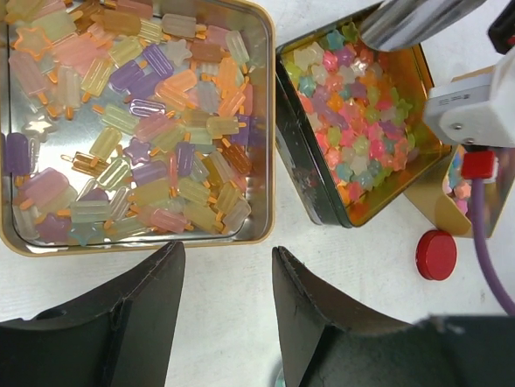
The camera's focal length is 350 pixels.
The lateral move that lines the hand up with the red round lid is 0.249 m to the right.
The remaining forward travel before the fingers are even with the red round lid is 0.153 m.
